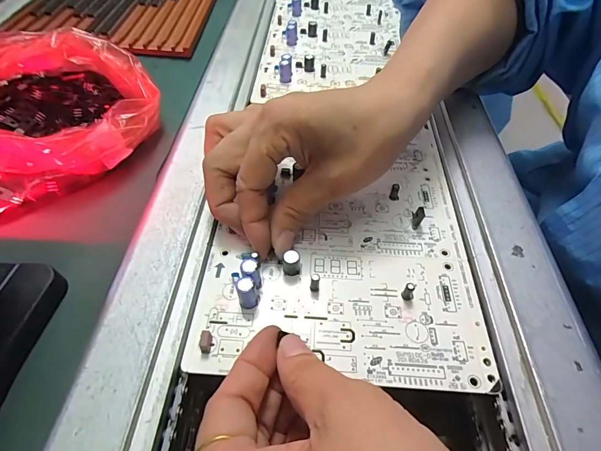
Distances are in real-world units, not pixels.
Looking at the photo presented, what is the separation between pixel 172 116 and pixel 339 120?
19.1 centimetres

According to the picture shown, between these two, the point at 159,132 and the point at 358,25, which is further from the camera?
the point at 358,25

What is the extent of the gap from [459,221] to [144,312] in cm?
20.0

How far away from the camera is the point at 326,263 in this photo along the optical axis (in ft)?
0.723

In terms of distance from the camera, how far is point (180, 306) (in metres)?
0.194

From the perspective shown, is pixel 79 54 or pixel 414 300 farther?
pixel 79 54

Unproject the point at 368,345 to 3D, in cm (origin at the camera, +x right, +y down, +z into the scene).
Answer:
(3.5, 6.3, 19.0)

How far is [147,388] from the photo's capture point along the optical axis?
0.546 ft

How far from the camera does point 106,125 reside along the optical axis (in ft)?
0.792

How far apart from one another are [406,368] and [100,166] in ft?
0.744

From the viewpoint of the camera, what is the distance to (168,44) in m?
0.359

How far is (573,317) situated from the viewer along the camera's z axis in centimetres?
19.0

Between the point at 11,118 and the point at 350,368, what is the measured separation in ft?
0.982

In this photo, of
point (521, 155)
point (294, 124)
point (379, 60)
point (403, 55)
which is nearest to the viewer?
point (294, 124)

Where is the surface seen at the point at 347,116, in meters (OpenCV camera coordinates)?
(0.024, -0.057, 0.189)

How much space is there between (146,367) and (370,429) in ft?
0.378

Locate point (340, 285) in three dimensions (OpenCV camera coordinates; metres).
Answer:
(0.023, 0.035, 0.211)

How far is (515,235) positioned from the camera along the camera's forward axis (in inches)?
8.80

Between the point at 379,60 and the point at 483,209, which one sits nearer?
the point at 483,209

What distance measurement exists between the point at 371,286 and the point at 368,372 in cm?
5.0

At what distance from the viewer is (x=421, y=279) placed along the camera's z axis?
21.5 cm

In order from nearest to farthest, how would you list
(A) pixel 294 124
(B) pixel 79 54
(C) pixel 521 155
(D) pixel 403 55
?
(A) pixel 294 124 → (D) pixel 403 55 → (B) pixel 79 54 → (C) pixel 521 155

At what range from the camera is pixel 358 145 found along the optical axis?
7.55 inches
